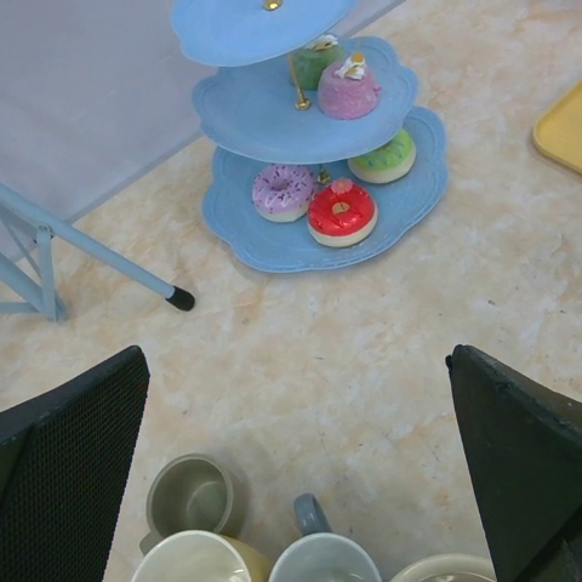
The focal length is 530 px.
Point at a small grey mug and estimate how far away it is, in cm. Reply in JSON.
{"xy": [194, 497], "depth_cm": 41.7}
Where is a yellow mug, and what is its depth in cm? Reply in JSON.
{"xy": [201, 557], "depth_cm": 31.5}
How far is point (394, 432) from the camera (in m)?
0.416
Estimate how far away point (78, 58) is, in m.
0.558
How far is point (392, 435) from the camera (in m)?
0.415
